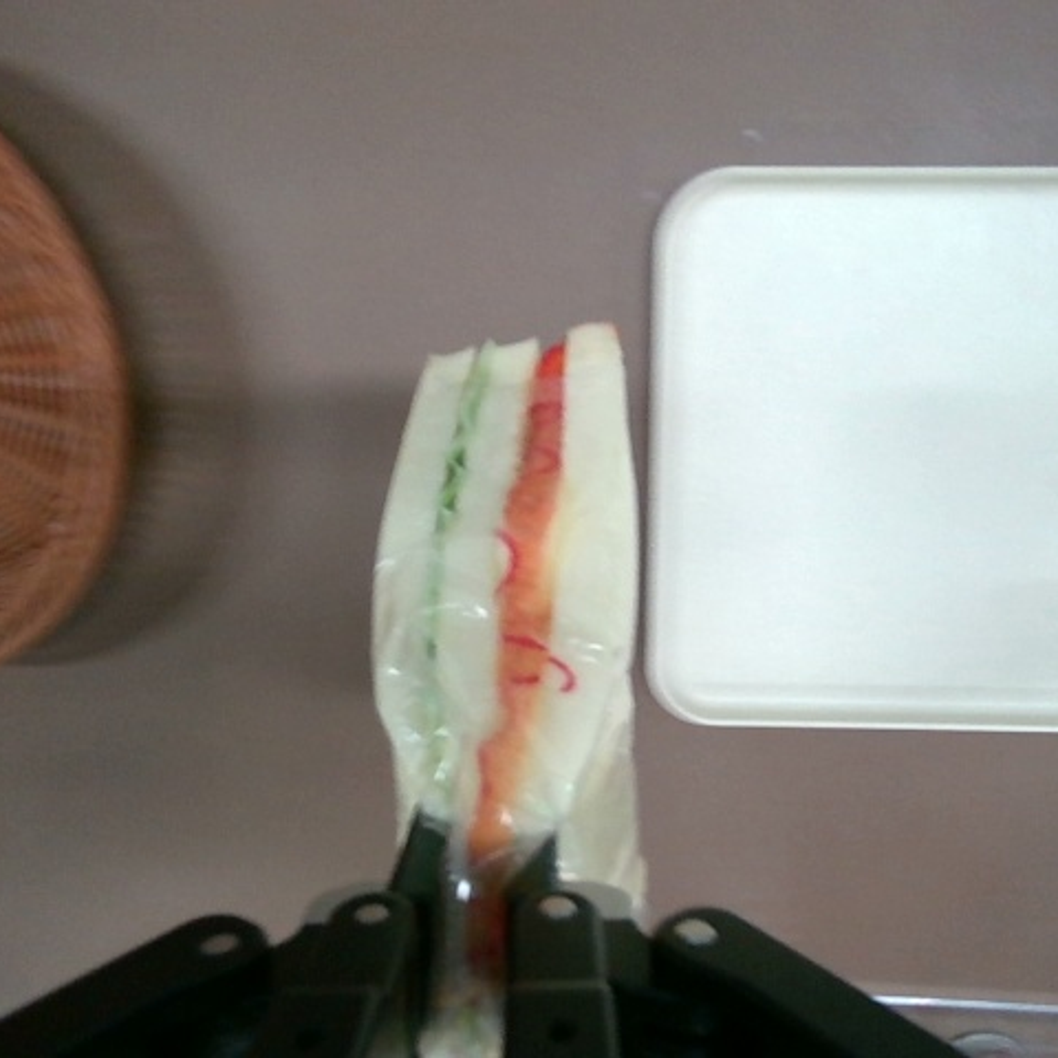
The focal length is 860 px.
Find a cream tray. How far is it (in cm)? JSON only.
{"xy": [940, 444], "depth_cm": 40.6}
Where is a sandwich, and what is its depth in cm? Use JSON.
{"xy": [508, 596], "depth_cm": 14.4}
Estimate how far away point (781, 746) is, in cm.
45.6
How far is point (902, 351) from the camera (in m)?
0.40
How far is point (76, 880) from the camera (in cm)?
50.5
